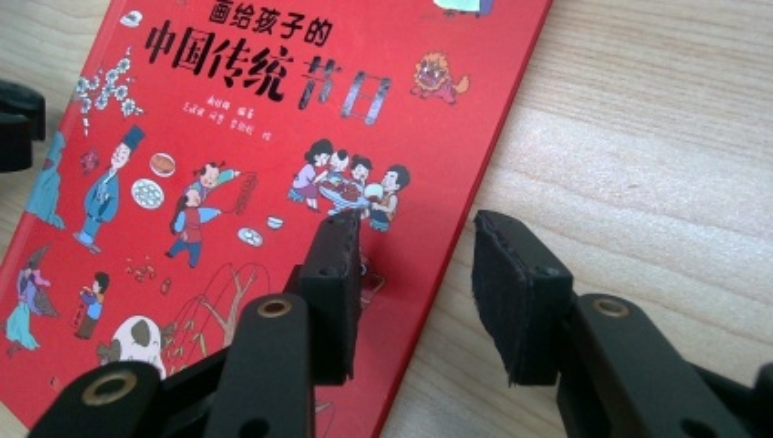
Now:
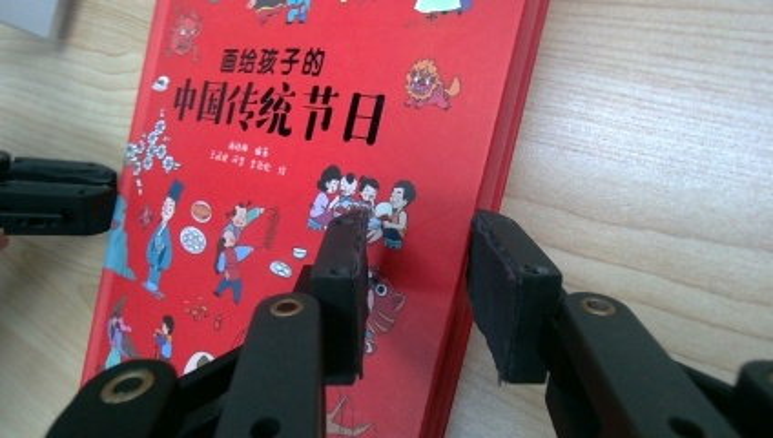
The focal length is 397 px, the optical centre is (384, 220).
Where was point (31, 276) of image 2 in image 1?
out of view
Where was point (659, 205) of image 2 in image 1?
[666, 187]
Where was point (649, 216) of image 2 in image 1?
[656, 198]
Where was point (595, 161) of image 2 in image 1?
[598, 135]
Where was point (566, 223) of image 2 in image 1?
[561, 202]
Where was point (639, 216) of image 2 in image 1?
[643, 198]
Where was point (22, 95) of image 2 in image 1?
out of view
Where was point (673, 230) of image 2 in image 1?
[681, 216]
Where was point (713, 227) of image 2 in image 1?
[727, 214]
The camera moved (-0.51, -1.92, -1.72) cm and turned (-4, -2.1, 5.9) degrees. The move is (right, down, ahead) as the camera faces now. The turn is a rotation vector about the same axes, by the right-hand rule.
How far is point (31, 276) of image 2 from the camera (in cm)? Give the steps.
In image 1: out of view, so can't triangulate
Estimated depth ≈ 23.4 cm
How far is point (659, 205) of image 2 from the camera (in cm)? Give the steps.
In image 1: (666, 187)
Lens distortion: small
Without the rotation = (666, 187) rotated by (4, 2.1, -5.9) degrees = (685, 127)
Parallax in y = 127 - 205 = -78 px
Pixels from centre = 127 - 220 = -93 px
Depth = (focal length · move down - pixels from centre · move ahead) / parallax = (397 · (-1.92) - (-93) · (-1.72)) / (-78) = (-762.24 - 159.96) / (-78) = -922.2 / (-78) = 11.8 cm
